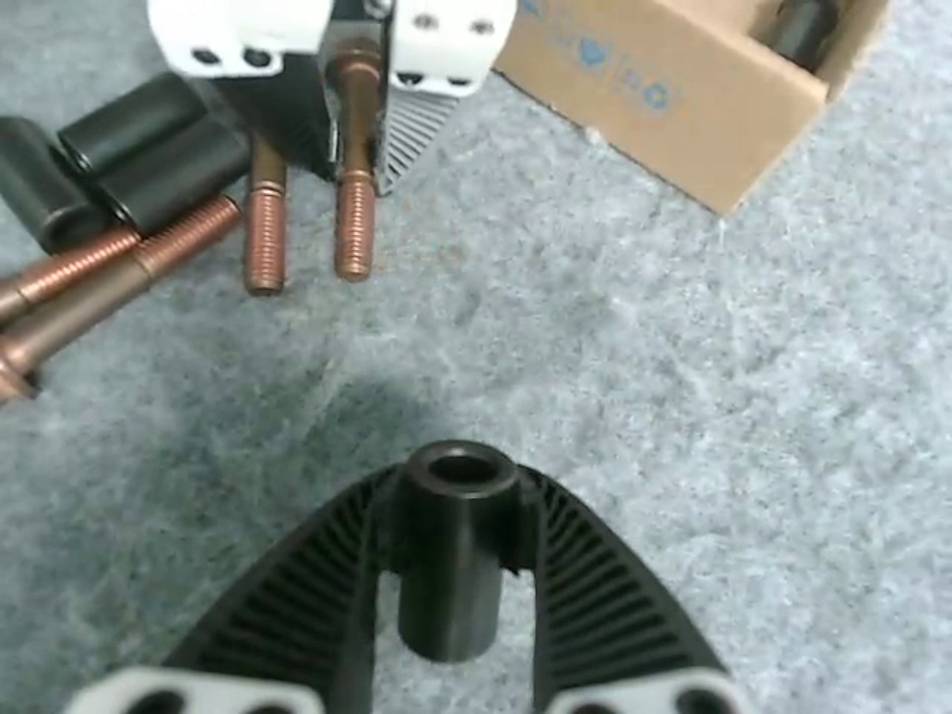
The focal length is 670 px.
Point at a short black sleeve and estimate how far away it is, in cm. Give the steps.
Position in the image: (446, 586)
Endpoints: (458, 441), (458, 661)
Span in pixels = 661 − 441 = 220 px
Actual span ≈ 3.8 cm
Depth = focal length × actual span / span in pixels = 670 × 3.8 / 220 = 11.6 cm
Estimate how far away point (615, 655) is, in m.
0.081
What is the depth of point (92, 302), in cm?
15.9
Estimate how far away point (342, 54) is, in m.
0.195
